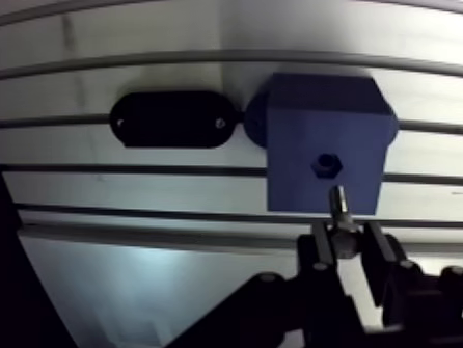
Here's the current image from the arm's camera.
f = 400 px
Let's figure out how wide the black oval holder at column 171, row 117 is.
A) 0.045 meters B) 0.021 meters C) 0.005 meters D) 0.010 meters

A)

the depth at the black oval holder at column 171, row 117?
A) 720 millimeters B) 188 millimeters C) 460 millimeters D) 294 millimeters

D)

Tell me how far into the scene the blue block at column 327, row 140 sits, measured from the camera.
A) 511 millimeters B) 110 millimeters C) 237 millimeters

C)

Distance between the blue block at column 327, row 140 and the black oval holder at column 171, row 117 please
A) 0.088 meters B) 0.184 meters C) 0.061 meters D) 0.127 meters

D)

